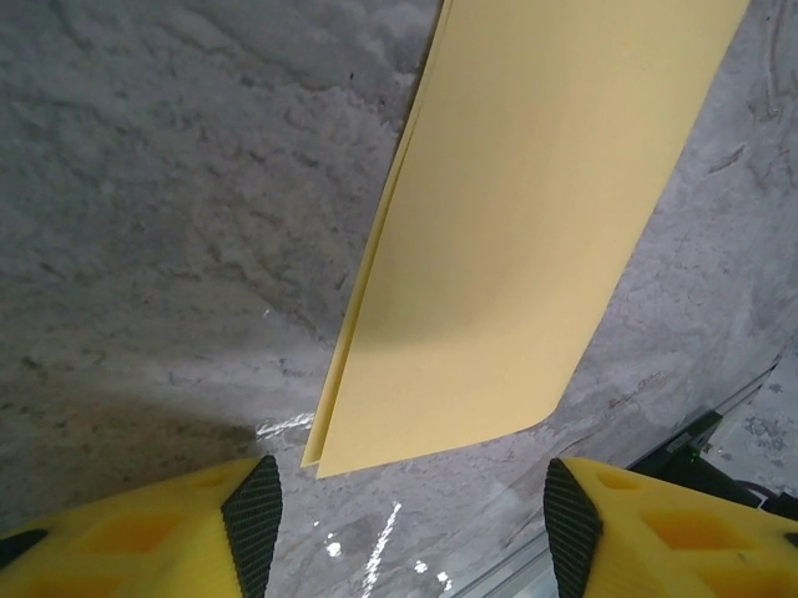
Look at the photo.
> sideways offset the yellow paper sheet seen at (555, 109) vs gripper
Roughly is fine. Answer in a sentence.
I'd say 1 inch to the right.
